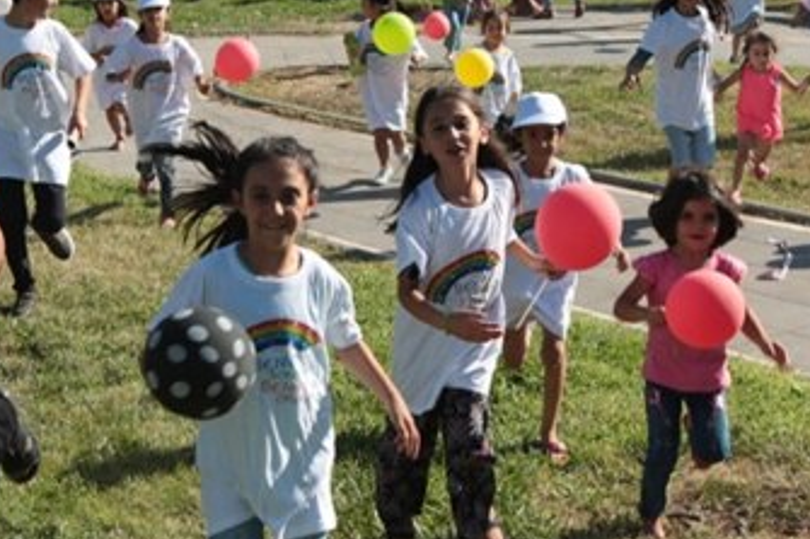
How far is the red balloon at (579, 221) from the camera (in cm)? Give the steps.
Edges: (578, 182), (578, 272)
Actual size ≈ 27.5 cm
Size in pixels = 272 - 182 = 90 px
Focal length ≈ 1710 px
Depth = focal length × actual size / size in pixels = 1710 × 27.5 / 90 = 522.5 cm
